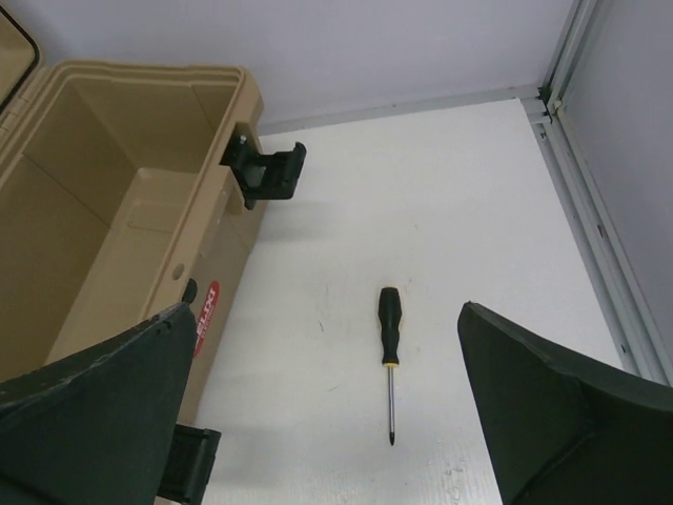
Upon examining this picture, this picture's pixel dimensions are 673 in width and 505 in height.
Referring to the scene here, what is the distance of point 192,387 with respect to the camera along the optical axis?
0.44 m

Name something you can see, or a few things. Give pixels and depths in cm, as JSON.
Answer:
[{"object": "screwdriver", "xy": [390, 342], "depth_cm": 45.9}, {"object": "bin", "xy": [96, 231], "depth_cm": 54.9}]

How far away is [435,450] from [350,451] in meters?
0.08

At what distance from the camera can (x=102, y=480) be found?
0.09 meters

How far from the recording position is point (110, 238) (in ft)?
1.86

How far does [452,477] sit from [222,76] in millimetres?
439

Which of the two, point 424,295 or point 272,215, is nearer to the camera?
point 424,295

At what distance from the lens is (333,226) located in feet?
1.80

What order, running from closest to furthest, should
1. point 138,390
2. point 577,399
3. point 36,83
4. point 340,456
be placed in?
point 577,399
point 138,390
point 340,456
point 36,83

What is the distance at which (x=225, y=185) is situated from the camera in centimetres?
38.5

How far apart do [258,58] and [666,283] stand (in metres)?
0.52

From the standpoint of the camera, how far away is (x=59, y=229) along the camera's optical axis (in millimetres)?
496

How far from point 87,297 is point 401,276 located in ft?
1.21

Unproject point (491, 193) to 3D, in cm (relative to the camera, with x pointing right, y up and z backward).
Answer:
(18.6, 7.1, -54.5)

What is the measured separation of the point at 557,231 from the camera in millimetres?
511

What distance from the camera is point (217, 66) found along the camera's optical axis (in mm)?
443

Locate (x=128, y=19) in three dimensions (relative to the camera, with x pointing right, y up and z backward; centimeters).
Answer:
(-22.9, 25.7, -49.6)

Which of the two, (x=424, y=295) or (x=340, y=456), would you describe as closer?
(x=340, y=456)
